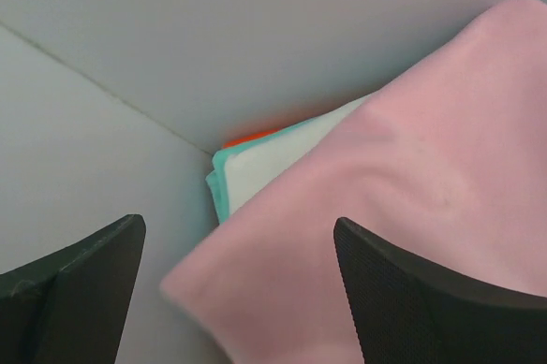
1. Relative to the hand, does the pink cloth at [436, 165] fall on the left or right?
right
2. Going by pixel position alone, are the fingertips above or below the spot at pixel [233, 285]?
above
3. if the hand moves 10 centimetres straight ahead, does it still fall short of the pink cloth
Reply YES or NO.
NO
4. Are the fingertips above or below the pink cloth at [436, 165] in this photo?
below
